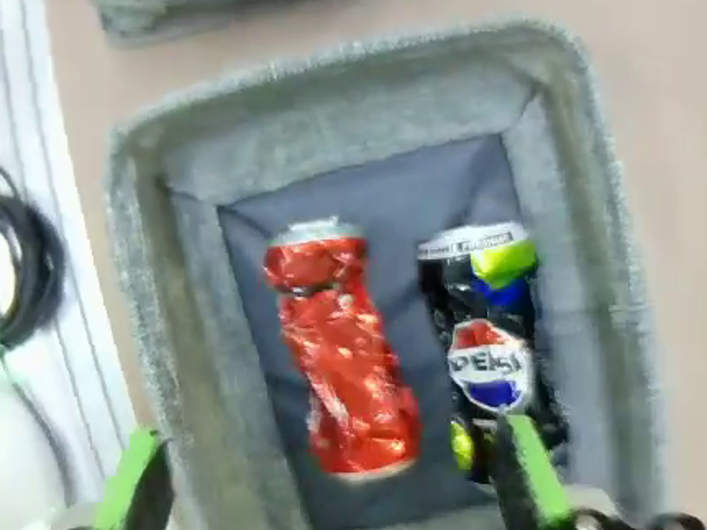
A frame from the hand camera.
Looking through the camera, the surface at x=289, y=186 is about 32.1 centimetres away.
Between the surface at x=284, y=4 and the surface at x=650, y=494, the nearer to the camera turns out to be the surface at x=650, y=494.
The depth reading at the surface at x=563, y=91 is 26.3 centimetres.
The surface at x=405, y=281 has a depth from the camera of 32.0 centimetres.
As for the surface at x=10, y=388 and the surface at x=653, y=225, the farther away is the surface at x=10, y=388.
